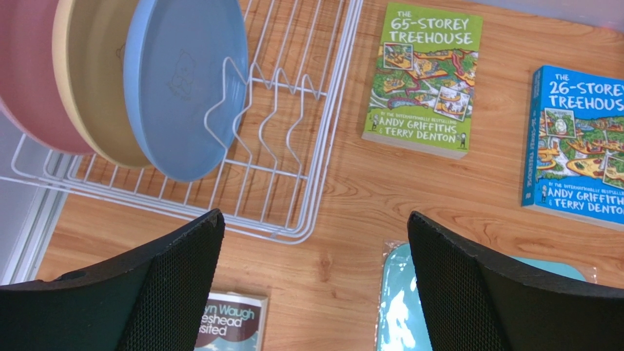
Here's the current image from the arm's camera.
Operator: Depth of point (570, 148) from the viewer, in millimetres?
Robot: 396 millimetres
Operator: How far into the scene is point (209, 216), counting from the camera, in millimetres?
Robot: 130 millimetres
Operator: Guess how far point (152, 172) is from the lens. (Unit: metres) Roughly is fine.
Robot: 0.39 metres
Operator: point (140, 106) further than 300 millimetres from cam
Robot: No
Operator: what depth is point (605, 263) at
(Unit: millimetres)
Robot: 388 millimetres
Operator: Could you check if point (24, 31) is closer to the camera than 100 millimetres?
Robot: No
